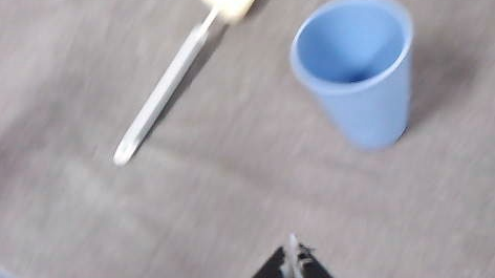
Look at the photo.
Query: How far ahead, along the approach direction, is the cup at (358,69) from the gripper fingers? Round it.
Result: About 29cm along the axis.
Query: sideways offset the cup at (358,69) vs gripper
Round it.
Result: 6cm to the right, more or less.
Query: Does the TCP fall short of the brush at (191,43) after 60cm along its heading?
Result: no
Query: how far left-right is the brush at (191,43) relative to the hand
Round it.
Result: It's 11cm to the left.
